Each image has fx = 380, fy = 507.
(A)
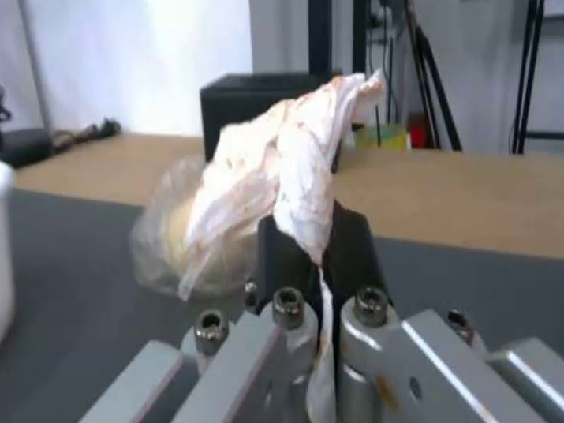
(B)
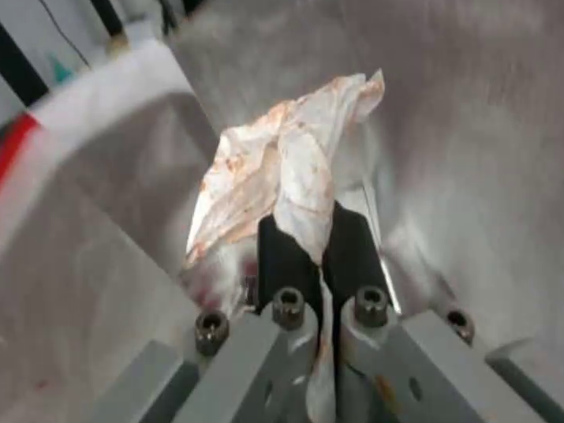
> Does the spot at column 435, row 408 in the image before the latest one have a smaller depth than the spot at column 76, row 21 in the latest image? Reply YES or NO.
YES
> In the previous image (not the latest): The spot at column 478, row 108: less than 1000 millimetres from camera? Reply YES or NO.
NO
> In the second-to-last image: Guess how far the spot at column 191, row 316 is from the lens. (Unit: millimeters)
309 millimetres
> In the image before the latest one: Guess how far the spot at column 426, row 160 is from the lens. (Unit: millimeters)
566 millimetres
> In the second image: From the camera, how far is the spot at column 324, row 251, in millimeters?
116 millimetres
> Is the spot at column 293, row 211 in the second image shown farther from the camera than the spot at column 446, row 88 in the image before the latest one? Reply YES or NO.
NO
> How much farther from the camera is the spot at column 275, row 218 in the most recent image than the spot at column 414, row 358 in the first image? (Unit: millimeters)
41 millimetres
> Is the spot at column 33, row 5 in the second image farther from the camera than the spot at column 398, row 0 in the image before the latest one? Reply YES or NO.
NO
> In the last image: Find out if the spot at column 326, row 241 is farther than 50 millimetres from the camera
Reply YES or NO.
YES
